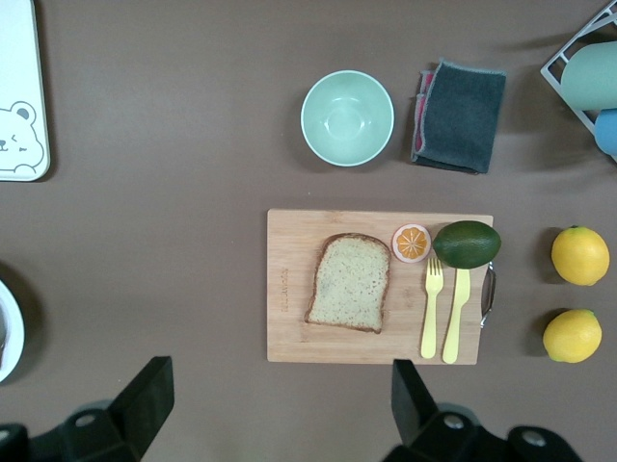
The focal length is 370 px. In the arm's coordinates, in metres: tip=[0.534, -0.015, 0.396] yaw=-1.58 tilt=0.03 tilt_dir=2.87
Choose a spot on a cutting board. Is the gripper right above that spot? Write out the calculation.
Cutting board: pixel (299, 233)
Where the gripper would land: (302, 234)
Error right in the image ≈ -0.005 m
Error up in the image ≈ 0.003 m
Image right, in the arm's axes = (cos(yaw), sin(yaw)) = (cos(-1.58), sin(-1.58)) = (-0.009, -1.000)
Image up, in the arm's axes = (-sin(yaw), cos(yaw)) = (1.000, -0.009)
Move = error right × image right + error up × image up = -0.005 × (-0.009, -1.000) + 0.003 × (1.000, -0.009) = (0.003, 0.005) m
Goal = tip + move = (0.534, -0.015) + (0.003, 0.005) = (0.537, -0.010) m
Distance to move = √(0.003² + 0.005²) = 0.006 m
Lined up (within 0.02 m)? 0.006 < 0.02, so yes
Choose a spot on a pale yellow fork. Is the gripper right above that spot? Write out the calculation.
Pale yellow fork: pixel (434, 269)
Where the gripper would land: (302, 234)
Error right in the image ≈ 0.192 m
Error up in the image ≈ -0.051 m
Image right, in the arm's axes = (cos(yaw), sin(yaw)) = (cos(-1.58), sin(-1.58)) = (-0.009, -1.000)
Image up, in the arm's axes = (-sin(yaw), cos(yaw)) = (1.000, -0.009)
Move = error right × image right + error up × image up = 0.192 × (-0.009, -1.000) + (-0.051) × (1.000, -0.009) = (-0.053, -0.192) m
Goal = tip + move = (0.534, -0.015) + (-0.053, -0.192) = (0.481, -0.207) m
Distance to move = √((-0.053)² + (-0.192)²) = 0.199 m
Lined up (within 0.02 m)? 0.199 ≥ 0.02, so no
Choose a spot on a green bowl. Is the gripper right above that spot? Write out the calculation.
Green bowl: pixel (348, 111)
Where the gripper would land: (302, 234)
Error right in the image ≈ 0.064 m
Error up in the image ≈ 0.174 m
Image right, in the arm's axes = (cos(yaw), sin(yaw)) = (cos(-1.58), sin(-1.58)) = (-0.009, -1.000)
Image up, in the arm's axes = (-sin(yaw), cos(yaw)) = (1.000, -0.009)
Move = error right × image right + error up × image up = 0.064 × (-0.009, -1.000) + 0.174 × (1.000, -0.009) = (0.173, -0.066) m
Goal = tip + move = (0.534, -0.015) + (0.173, -0.066) = (0.707, -0.081) m
Distance to move = √(0.173² + (-0.066)²) = 0.185 m
Lined up (within 0.02 m)? 0.185 ≥ 0.02, so no
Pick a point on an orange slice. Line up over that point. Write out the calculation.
Orange slice: pixel (412, 238)
Where the gripper would land: (302, 234)
Error right in the image ≈ 0.159 m
Error up in the image ≈ -0.006 m
Image right, in the arm's axes = (cos(yaw), sin(yaw)) = (cos(-1.58), sin(-1.58)) = (-0.009, -1.000)
Image up, in the arm's axes = (-sin(yaw), cos(yaw)) = (1.000, -0.009)
Move = error right × image right + error up × image up = 0.159 × (-0.009, -1.000) + (-0.006) × (1.000, -0.009) = (-0.007, -0.159) m
Goal = tip + move = (0.534, -0.015) + (-0.007, -0.159) = (0.527, -0.174) m
Distance to move = √((-0.007)² + (-0.159)²) = 0.159 m
Lined up to begin with (within 0.02 m)? 0.159 ≥ 0.02, so no
